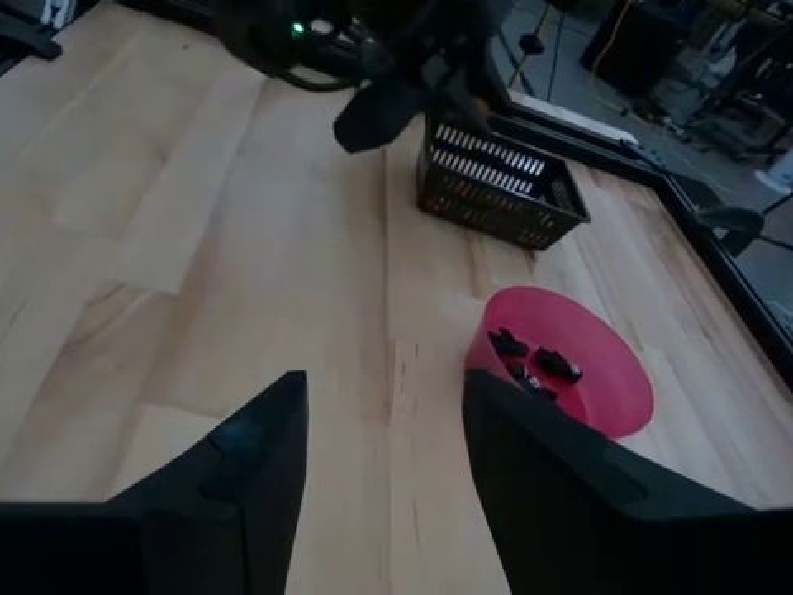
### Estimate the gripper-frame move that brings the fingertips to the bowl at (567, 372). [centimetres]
right: 15.6 centimetres / down: 12.8 centimetres / forward: 24.4 centimetres

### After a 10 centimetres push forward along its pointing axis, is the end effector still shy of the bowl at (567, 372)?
yes

